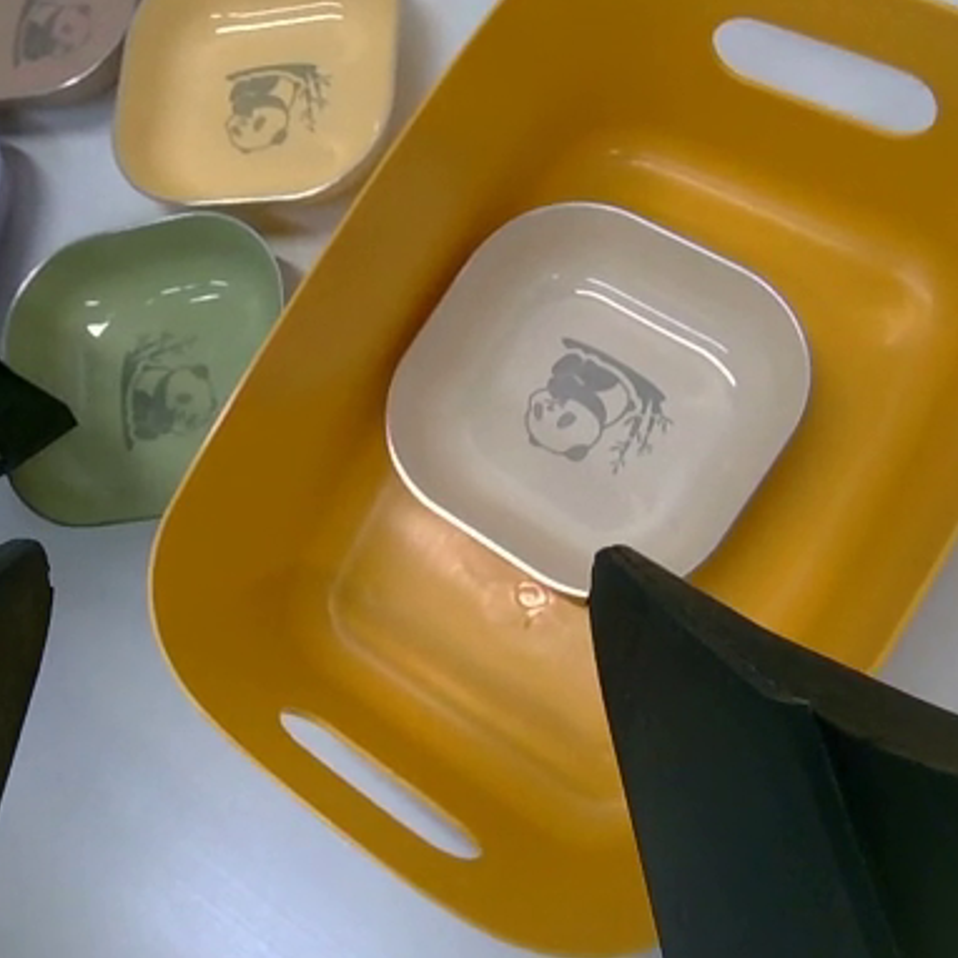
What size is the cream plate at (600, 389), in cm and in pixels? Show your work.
Real span ≈ 14.2 cm
Opposite edges: (495, 550), (696, 247)
Apparent span = √((696 - 495)² + (550 - 247)²) = 364 px
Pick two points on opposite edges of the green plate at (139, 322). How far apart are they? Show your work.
Real span ≈ 15.6 cm
Opposite edges: (30, 505), (200, 215)
Apparent span = √((200 - 30)² + (505 - 215)²) = 336 px
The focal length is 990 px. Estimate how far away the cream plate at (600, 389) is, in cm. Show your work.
Depth = focal length · real span / apparent span = 990 · 14.2 / 364 = 38.6 cm
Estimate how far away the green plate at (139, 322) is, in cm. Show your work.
Depth = focal length · real span / apparent span = 990 · 15.6 / 336 = 46.0 cm
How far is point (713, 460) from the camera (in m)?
0.38
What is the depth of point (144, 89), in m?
0.50
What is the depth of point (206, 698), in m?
0.32
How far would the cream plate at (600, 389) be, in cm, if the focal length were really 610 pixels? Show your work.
Depth = focal length · real span / apparent span = 610 · 14.2 / 364 = 23.8 cm
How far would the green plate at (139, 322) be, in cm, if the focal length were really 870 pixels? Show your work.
Depth = focal length · real span / apparent span = 870 · 15.6 / 336 = 40.4 cm
